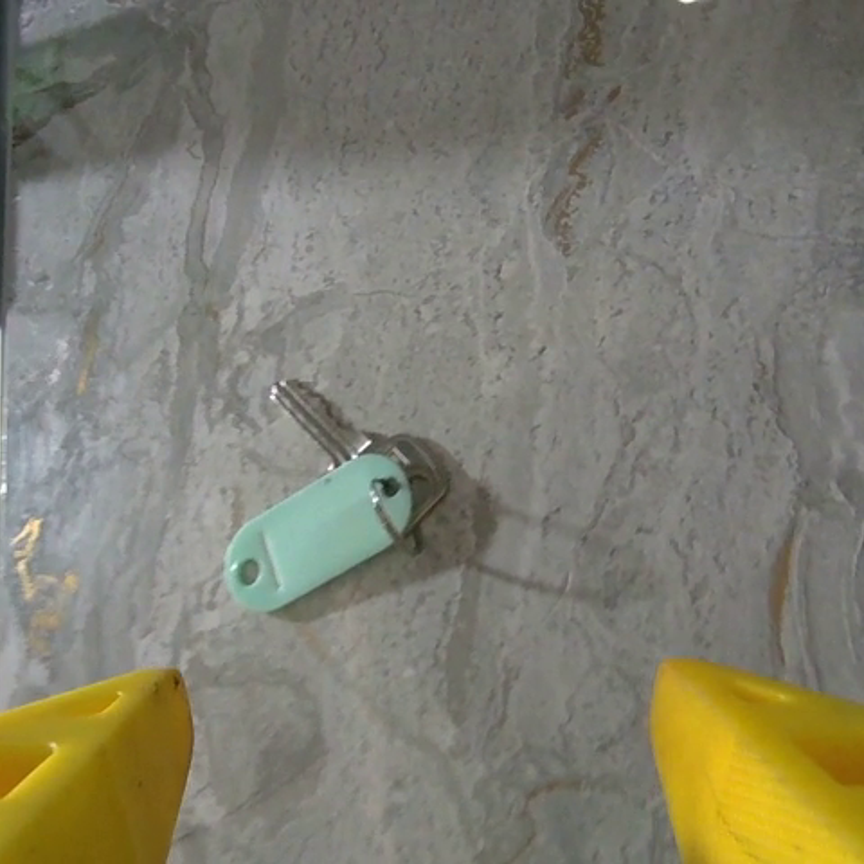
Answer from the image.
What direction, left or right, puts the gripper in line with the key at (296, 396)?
left
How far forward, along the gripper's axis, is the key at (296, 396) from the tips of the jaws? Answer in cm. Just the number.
9
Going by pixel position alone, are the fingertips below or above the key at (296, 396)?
below
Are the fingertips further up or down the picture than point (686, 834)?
up
